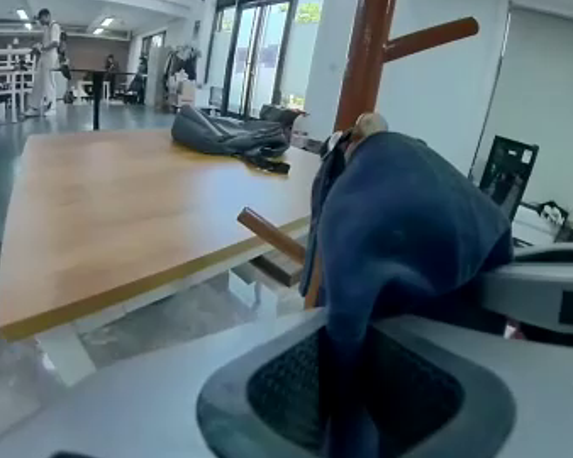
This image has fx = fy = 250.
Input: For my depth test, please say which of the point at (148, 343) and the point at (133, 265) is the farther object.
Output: point at (148, 343)
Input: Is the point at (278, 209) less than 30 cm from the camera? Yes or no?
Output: No.
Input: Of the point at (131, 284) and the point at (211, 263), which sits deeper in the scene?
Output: point at (211, 263)
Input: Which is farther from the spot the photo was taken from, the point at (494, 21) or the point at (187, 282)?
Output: point at (494, 21)
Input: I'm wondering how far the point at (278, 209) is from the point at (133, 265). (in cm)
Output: 30.3
